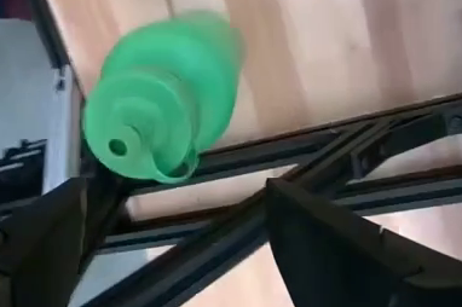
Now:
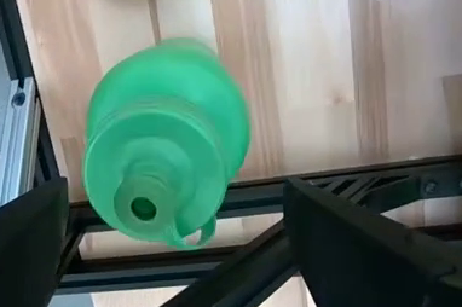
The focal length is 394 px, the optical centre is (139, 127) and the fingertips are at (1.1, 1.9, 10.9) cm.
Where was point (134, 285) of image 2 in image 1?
[170, 241]
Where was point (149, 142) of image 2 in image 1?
[129, 101]
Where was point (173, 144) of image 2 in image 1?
[147, 100]
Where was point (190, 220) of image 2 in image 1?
[169, 159]
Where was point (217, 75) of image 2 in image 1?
[201, 41]
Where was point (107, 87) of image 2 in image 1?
[110, 65]
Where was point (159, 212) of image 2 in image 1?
[129, 149]
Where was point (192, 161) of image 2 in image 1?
[163, 112]
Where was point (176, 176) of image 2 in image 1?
[150, 125]
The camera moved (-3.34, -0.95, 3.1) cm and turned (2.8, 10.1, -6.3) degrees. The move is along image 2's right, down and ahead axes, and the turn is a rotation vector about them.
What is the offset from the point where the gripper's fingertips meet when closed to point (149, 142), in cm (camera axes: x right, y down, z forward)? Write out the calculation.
Match in image 1: (129, 101)
Lens distortion: small
Without the rotation = (129, 101) rotated by (-2.8, -10.1, 6.3) degrees = (61, 115)
Disparity in x = 61 - 149 = -88 px
Pixels from centre = 61 - 139 = -78 px
Depth = (focal length * move right - pixels from centre * move ahead) / disparity = (394 * (-3.34) - (-78) * 3.1) / (-88) = (-1315.96 - (-241.8)) / (-88) = -1074.16 / (-88) = 12.2 cm
Right of the camera = (x - centre x) * depth / focal length = (149 - 139) * 12.2 / 394 = 0.3 cm
Down from the camera = (y - centre y) * depth / focal length = (142 - 127) * 12.2 / 394 = 0.5 cm
From the fingertips = (right, down, depth) - fingertips = (0.3, 0.5, 12.2) - (1.1, 1.9, 10.9) = (-0.8, -1.4, 1.3) cm
Would closing now pinch that exact spot? no
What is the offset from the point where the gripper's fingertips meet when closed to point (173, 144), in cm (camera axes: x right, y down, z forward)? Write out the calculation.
Match in image 1: (147, 100)
Lens distortion: small
Without the rotation = (147, 100) rotated by (-2.8, -10.1, 6.3) degrees = (79, 116)
Disparity in x = 79 - 173 = -94 px
Pixels from centre = 79 - 139 = -60 px
Depth = (focal length * move right - pixels from centre * move ahead) / disparity = (394 * (-3.34) - (-60) * 3.1) / (-94) = (-1315.96 - (-186)) / (-94) = -1129.96 / (-94) = 12.0 cm
Right of the camera = (x - centre x) * depth / focal length = (173 - 139) * 12.0 / 394 = 1.0 cm
Down from the camera = (y - centre y) * depth / focal length = (144 - 127) * 12.0 / 394 = 0.5 cm
From the fingertips = (right, down, depth) - fingertips = (1.0, 0.5, 12.0) - (1.1, 1.9, 10.9) = (-0.1, -1.4, 1.1) cm
Would closing now pinch that exact spot? maybe
